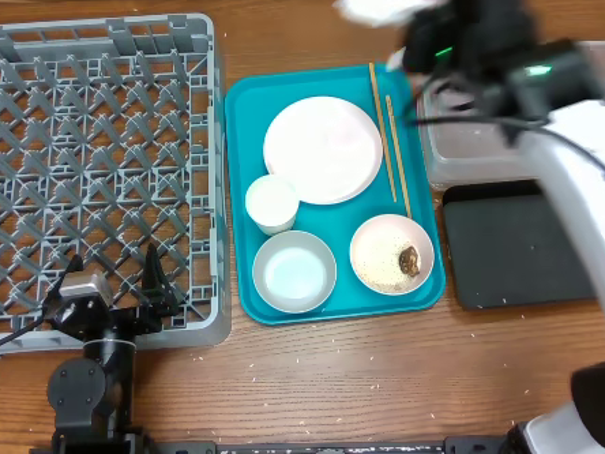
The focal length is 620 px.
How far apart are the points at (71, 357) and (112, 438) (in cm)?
10.0
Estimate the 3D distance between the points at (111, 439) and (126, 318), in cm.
12.6
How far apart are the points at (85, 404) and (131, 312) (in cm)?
12.4
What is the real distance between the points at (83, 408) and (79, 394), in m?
0.014
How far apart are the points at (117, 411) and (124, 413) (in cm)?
0.9
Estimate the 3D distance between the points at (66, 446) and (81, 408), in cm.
9.6
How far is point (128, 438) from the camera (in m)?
0.649
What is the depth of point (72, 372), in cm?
60.1
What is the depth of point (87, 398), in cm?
58.9
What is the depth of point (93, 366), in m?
0.604
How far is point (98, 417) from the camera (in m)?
0.603
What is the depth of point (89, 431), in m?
0.592
